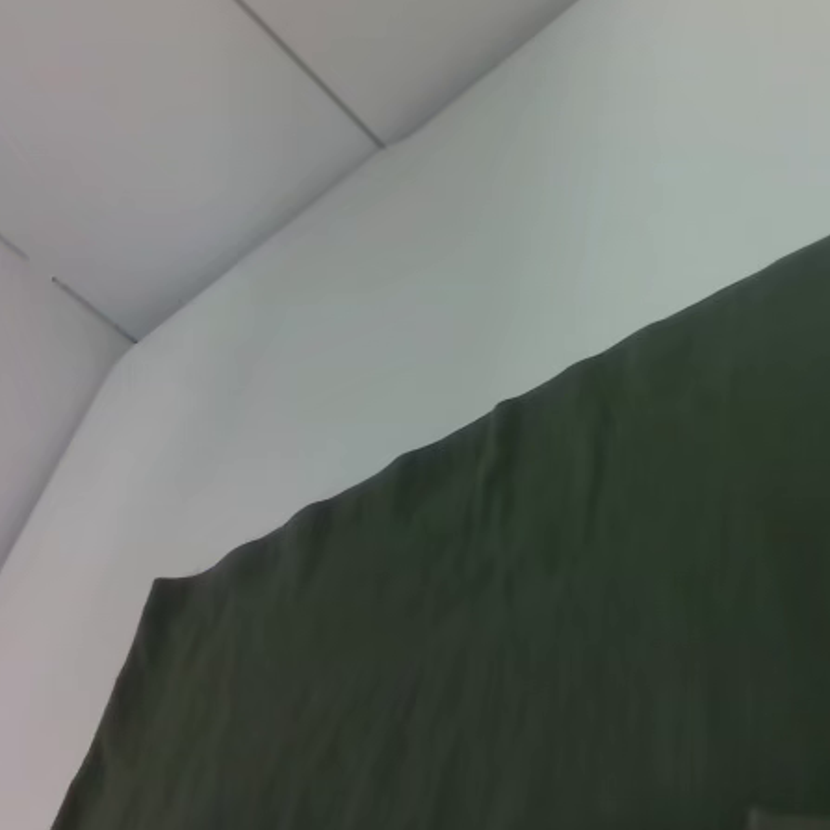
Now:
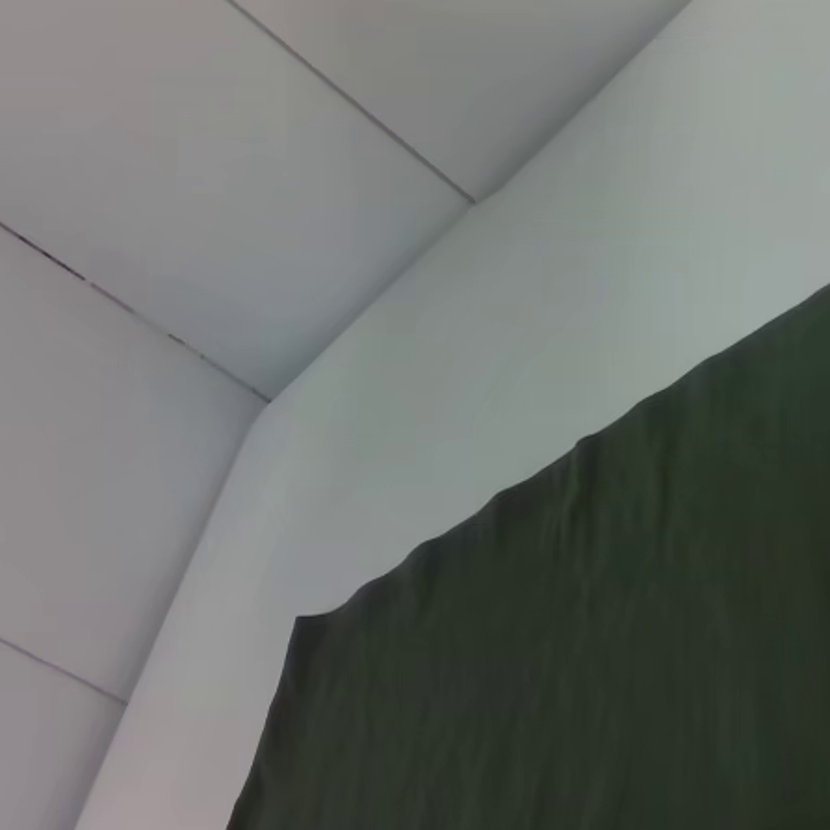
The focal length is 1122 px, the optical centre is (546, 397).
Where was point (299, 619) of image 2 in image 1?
[159, 581]
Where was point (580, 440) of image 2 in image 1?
[499, 404]
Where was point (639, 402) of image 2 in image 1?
[570, 367]
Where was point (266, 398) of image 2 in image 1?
[132, 338]
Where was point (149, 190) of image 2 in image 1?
[17, 96]
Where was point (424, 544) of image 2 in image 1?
[312, 506]
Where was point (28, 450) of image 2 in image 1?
out of view
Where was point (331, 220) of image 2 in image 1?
[221, 150]
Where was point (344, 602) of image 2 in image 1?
[212, 565]
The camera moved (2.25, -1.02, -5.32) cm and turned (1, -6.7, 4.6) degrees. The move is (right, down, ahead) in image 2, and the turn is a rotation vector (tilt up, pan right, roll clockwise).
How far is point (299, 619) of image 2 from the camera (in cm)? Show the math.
Match in image 1: (159, 581)
Lens distortion: small
Without the rotation = (159, 581) rotated by (-1, 6.7, -4.6) degrees = (316, 619)
Shift in x = 316 - 299 = 17 px
Pixels from centre = 316 - 546 = -230 px
Depth = (focal length * move right - pixels from centre * move ahead) / shift = (1122 * 2.25 - (-230) * (-5.32)) / 17 = (2524.5 - 1223.6) / 17 = 1300.9 / 17 = 76.5 cm
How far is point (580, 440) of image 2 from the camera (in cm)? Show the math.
Match in image 1: (499, 404)
Lens distortion: small
Without the rotation = (499, 404) rotated by (-1, 6.7, -4.6) degrees = (632, 422)
Shift in x = 632 - 580 = 52 px
Pixels from centre = 632 - 546 = 86 px
Depth = (focal length * move right - pixels from centre * move ahead) / shift = (1122 * 2.25 - 86 * (-5.32)) / 52 = (2524.5 - (-457.52)) / 52 = 2982.02 / 52 = 57.3 cm
